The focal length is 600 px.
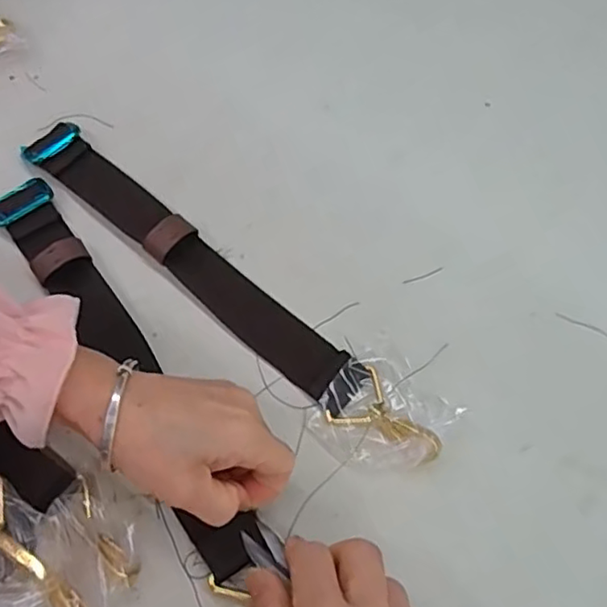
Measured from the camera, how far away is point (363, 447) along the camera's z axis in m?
0.34

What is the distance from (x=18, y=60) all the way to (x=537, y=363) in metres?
0.43

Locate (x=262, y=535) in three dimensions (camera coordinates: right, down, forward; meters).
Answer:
(-0.022, 0.121, 0.315)

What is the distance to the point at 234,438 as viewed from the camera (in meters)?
0.28

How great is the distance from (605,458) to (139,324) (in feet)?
0.93

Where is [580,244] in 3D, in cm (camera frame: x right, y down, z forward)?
(18.2, -4.0, 42.4)

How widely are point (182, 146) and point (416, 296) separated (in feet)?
0.65

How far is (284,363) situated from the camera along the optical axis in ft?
1.20

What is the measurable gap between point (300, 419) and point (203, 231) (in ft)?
0.46

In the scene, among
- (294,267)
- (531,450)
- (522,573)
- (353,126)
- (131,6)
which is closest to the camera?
(522,573)

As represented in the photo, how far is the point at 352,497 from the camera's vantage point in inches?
13.20

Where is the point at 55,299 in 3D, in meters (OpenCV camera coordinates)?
(-0.124, -0.002, 0.289)

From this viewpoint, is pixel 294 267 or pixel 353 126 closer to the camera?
pixel 294 267

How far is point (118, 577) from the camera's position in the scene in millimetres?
289

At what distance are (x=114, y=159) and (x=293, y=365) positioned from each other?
0.20 meters

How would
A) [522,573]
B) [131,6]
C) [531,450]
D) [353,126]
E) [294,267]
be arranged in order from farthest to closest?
[131,6] > [353,126] > [294,267] > [531,450] > [522,573]

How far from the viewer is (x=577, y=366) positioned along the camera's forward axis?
0.38 metres

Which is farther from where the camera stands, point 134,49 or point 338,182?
point 134,49

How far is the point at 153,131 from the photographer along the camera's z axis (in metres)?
0.43

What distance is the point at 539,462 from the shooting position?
357mm

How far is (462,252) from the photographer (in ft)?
1.35

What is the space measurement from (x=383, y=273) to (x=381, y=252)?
16mm

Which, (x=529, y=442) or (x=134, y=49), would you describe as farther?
(x=134, y=49)
